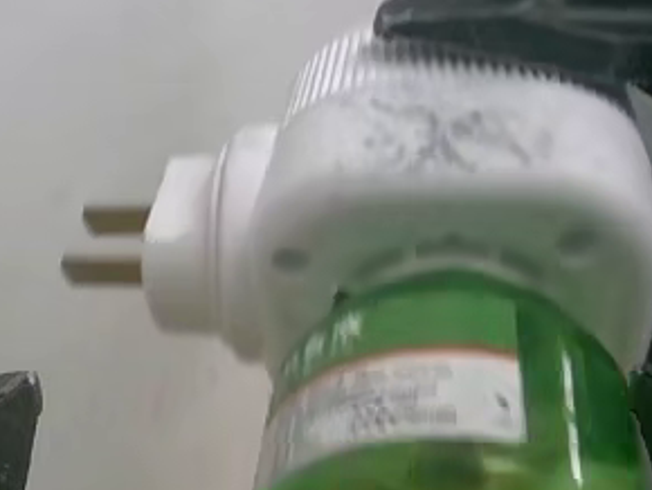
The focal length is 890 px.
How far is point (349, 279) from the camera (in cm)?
9.5
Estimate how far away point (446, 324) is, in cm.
8.5
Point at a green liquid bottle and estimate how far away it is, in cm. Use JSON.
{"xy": [450, 470], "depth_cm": 8.1}
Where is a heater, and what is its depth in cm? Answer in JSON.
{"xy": [450, 180], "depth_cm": 8.9}
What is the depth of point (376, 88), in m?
0.097
